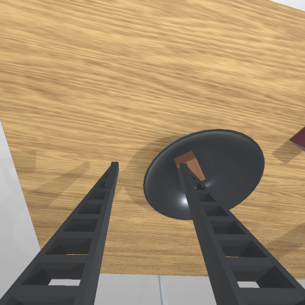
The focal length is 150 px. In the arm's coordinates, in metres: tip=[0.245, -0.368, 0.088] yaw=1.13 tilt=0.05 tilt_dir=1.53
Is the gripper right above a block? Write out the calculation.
Block: at (191, 163)
Spot straight below the gripper: (144, 137)
Gap right in the picture ≈ 0.064 m
Gap up in the picture ≈ -0.027 m
Picture right, in the arm's axes = (cos(yaw), sin(yaw)) = (cos(1.13), sin(1.13)) = (0.427, 0.904)
Picture up, in the arm's axes = (-sin(yaw), cos(yaw)) = (-0.904, 0.427)
Move = gap right × picture right + gap up × picture up = 0.064 × (0.427, 0.904) + (-0.027) × (-0.904, 0.427) = (0.052, 0.046) m
Goal = tip + move = (0.245, -0.368) + (0.052, 0.046) = (0.297, -0.322) m
Distance to move = √(0.052² + 0.046²) = 0.069 m
Lined up (within 0.02 m)? 0.069 ≥ 0.02, so no
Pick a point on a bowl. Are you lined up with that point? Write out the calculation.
Bowl: at (218, 163)
Spot straight below the gripper: (144, 137)
Gap right in the picture ≈ 0.118 m
Gap up in the picture ≈ -0.043 m
Picture right, in the arm's axes = (cos(yaw), sin(yaw)) = (cos(1.13), sin(1.13)) = (0.427, 0.904)
Picture up, in the arm's axes = (-sin(yaw), cos(yaw)) = (-0.904, 0.427)
Move = gap right × picture right + gap up × picture up = 0.118 × (0.427, 0.904) + (-0.043) × (-0.904, 0.427) = (0.089, 0.088) m
Goal = tip + move = (0.245, -0.368) + (0.089, 0.088) = (0.334, -0.280) m
Distance to move = √(0.089² + 0.088²) = 0.125 m
Lined up (within 0.02 m)? 0.125 ≥ 0.02, so no
